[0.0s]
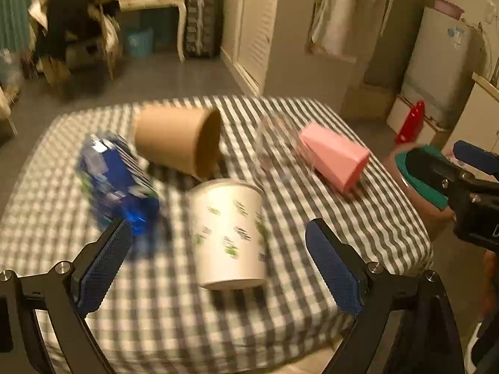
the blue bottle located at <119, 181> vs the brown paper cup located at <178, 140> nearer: The blue bottle
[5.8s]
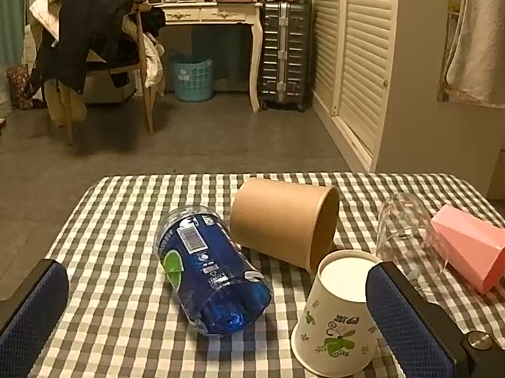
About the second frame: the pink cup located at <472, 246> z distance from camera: 28.5 centimeters
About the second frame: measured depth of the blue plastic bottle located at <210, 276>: 25.5 centimeters
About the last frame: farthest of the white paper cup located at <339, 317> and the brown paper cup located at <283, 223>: The brown paper cup
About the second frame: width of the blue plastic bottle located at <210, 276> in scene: 6.3 centimeters
